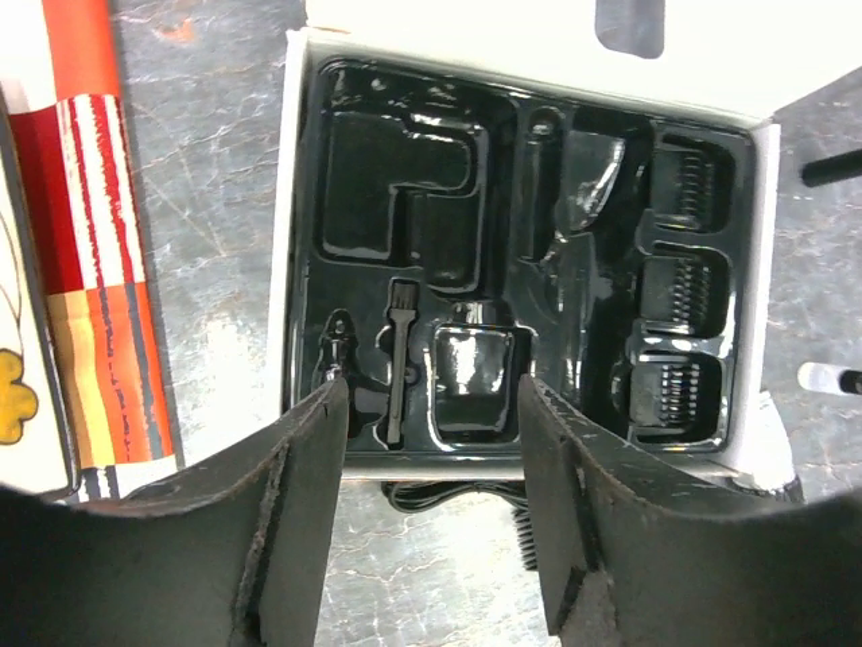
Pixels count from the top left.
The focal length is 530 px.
> how far forward along the approach axis is the small brush at (402, 290) relative to the finger tips
Give it in meters.
About 0.100 m
> Is the black moulded tray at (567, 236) within a radius of 0.3 m around the gripper fingertips? Yes or no?
Yes
> Does the end effector need a leftward or rightward shift to align with the small brush at (402, 290)?
Left
